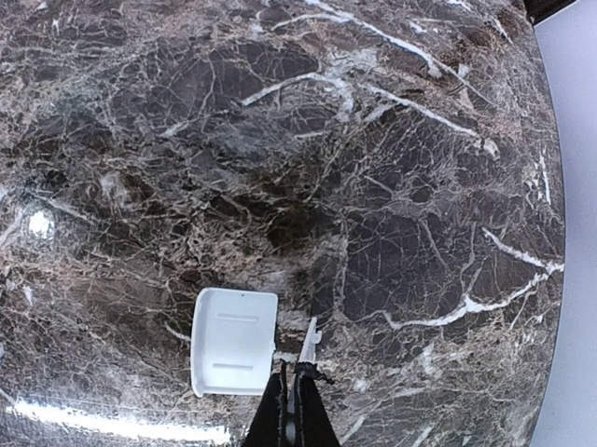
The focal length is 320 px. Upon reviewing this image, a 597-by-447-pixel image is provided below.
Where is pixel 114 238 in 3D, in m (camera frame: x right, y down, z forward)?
(-0.075, 0.006, 0.123)

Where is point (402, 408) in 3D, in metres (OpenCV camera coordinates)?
(0.063, 0.104, 0.152)

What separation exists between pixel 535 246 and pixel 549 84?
164mm

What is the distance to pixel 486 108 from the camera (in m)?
0.181

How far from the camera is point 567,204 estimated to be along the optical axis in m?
0.203

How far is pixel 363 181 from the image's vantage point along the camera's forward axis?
153mm

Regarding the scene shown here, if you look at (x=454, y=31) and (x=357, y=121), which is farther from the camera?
(x=454, y=31)

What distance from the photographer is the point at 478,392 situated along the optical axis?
167 millimetres

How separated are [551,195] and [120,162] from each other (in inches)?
11.53

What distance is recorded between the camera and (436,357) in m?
0.158

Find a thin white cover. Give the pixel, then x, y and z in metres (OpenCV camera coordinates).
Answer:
(309,343), at (0.008, 0.052, 0.132)

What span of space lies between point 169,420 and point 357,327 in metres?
0.102

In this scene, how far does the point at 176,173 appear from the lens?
0.431 ft

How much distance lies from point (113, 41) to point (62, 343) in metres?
0.147

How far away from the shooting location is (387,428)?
14.9cm

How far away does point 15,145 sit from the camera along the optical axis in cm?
11.1

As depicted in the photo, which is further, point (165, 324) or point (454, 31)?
point (454, 31)

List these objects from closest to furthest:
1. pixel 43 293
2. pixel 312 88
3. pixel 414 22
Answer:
pixel 43 293 < pixel 312 88 < pixel 414 22
